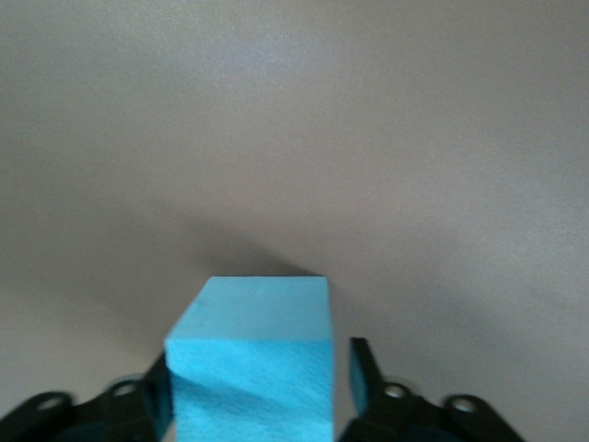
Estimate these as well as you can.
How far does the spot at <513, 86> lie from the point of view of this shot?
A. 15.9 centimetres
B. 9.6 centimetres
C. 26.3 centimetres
A.

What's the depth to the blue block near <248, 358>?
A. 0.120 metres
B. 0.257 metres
A.

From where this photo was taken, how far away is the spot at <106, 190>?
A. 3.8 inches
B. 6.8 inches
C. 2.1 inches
B.

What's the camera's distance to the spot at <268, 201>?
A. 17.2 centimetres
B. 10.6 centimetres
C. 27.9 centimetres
A.

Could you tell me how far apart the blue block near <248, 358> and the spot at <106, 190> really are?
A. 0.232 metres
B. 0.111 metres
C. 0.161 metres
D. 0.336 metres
B.

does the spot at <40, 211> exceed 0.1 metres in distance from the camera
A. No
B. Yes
B.

